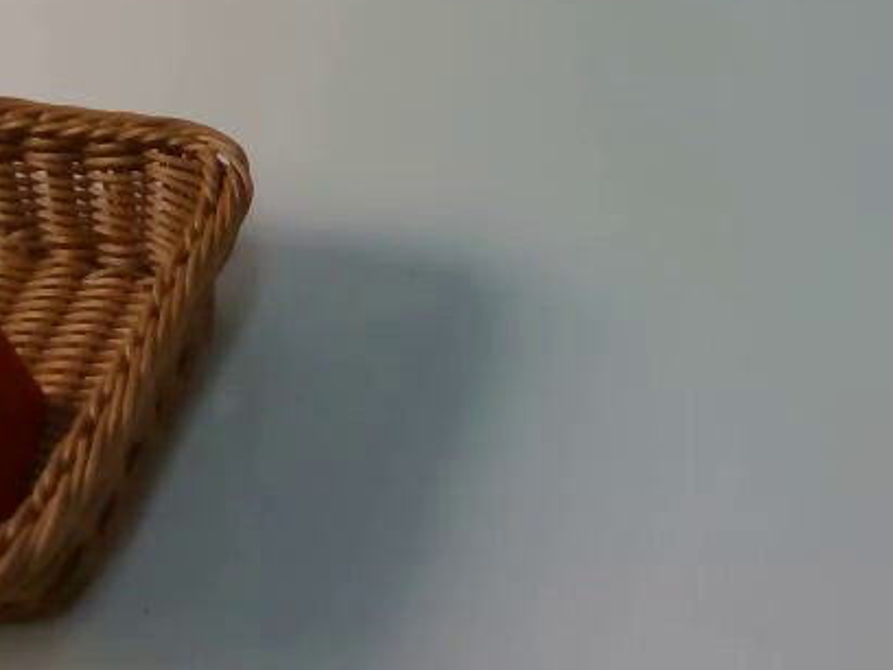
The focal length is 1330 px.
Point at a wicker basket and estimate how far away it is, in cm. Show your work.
Position in the image: (86, 226)
Edges: (63, 108), (63, 605)
Size in pixels = 605 - 108 = 497 px
Physical size: about 18.1 cm
Depth = focal length * physical size / size in pixels = 1330 * 18.1 / 497 = 48.4 cm
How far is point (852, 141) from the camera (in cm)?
55.5
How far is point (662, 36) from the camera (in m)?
0.608
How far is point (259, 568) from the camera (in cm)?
44.3
